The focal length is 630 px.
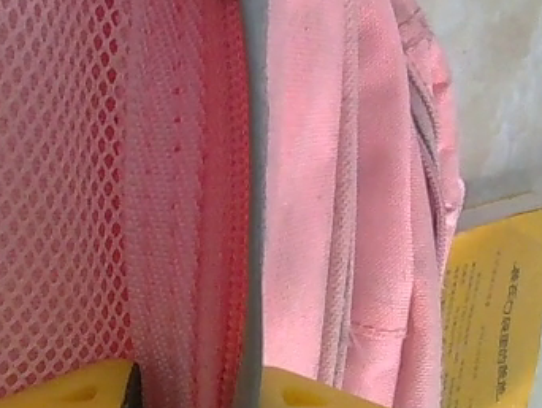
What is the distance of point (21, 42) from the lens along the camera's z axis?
7.6 cm

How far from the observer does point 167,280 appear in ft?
0.276

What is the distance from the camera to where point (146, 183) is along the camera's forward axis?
85mm

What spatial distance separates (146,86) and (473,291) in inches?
10.71

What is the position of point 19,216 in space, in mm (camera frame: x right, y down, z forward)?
(-33, 2, 79)

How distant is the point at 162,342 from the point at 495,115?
291 mm

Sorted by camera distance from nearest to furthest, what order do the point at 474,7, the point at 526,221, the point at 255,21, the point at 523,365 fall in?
1. the point at 255,21
2. the point at 474,7
3. the point at 526,221
4. the point at 523,365

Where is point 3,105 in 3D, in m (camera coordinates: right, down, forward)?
(-0.034, -0.012, 0.075)

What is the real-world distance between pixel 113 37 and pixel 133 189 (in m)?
0.021

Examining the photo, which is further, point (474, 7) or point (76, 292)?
point (474, 7)

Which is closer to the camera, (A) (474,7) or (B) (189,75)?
(B) (189,75)

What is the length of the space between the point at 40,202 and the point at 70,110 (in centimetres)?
1.3

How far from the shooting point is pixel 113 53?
84 millimetres

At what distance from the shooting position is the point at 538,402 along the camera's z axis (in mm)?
469

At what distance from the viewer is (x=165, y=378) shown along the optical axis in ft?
0.278

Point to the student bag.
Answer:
[341, 97]

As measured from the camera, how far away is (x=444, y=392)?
0.330m

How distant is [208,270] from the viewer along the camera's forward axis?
0.080 meters
